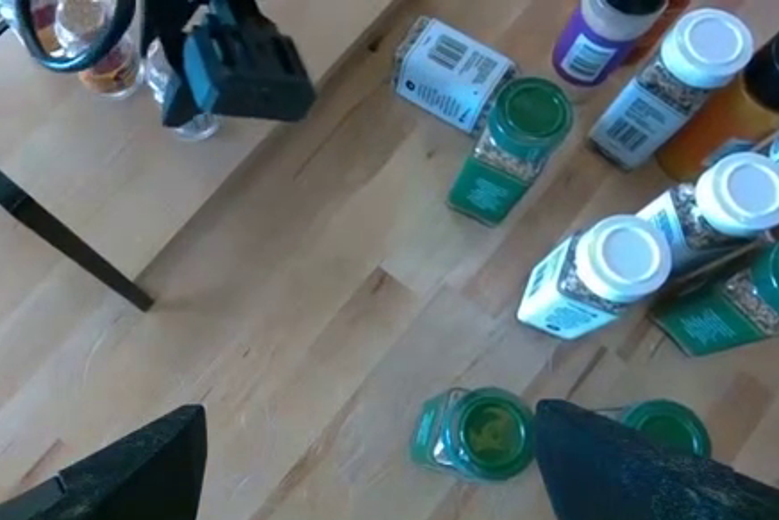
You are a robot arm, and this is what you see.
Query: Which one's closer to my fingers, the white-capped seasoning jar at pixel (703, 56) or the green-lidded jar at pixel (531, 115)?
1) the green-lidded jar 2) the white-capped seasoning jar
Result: 1
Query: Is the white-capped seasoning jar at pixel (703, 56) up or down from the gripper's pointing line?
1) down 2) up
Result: 2
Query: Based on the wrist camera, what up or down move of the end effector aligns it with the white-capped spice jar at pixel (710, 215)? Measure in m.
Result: up by 0.006 m
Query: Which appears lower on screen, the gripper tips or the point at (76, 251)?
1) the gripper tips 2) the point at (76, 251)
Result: 1
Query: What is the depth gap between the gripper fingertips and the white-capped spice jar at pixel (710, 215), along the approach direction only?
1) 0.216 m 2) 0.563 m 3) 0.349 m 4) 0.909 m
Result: 1
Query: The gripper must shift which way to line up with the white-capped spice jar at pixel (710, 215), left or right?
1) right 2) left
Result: 1
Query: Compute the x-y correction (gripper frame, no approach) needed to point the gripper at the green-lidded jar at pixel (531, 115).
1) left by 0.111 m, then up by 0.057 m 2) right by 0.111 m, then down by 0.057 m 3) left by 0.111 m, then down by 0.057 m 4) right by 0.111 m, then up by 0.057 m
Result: 4
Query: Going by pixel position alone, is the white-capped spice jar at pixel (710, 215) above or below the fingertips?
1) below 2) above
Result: 2
